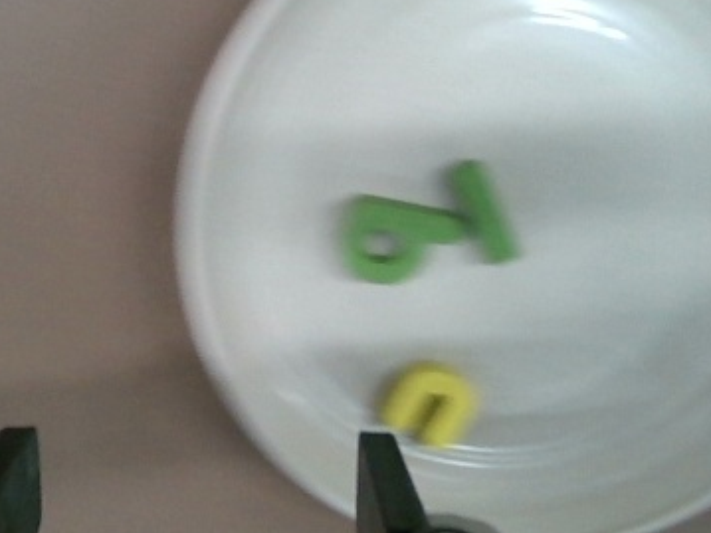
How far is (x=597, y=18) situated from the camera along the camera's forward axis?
222mm

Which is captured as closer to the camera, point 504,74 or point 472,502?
point 504,74

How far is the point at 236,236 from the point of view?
21.7cm

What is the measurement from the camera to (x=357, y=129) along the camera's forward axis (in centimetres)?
22.2

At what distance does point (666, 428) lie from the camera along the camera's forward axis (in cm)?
26.0

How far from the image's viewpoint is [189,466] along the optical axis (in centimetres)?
25.4

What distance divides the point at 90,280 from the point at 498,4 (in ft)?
0.479

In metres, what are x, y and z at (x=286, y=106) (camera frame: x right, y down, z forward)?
(-0.020, -0.045, 0.212)

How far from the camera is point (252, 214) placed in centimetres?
21.9

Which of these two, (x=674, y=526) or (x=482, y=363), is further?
(x=674, y=526)

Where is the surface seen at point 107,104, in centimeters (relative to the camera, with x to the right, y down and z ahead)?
(-7.3, -4.8, 21.6)

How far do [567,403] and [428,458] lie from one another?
0.047 m

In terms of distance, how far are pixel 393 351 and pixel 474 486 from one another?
5.1cm

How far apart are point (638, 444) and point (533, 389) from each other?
0.123ft

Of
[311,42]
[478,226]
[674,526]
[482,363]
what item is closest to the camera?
[311,42]

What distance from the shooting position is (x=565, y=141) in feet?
0.763

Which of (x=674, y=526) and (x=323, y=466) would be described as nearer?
(x=323, y=466)

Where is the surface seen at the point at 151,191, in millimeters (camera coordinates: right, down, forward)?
(-62, -23, 226)

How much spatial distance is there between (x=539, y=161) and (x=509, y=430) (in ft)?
0.284

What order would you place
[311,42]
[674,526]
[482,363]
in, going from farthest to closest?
1. [674,526]
2. [482,363]
3. [311,42]

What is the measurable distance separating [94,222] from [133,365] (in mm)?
48

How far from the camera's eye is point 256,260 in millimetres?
224

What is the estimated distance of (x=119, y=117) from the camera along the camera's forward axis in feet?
0.715
